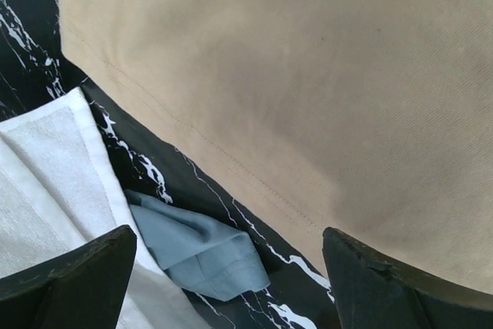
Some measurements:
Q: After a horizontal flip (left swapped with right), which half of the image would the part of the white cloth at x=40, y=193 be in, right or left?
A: Right.
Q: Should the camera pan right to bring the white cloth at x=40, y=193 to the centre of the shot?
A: No.
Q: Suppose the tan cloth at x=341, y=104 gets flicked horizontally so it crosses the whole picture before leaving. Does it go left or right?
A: Left.
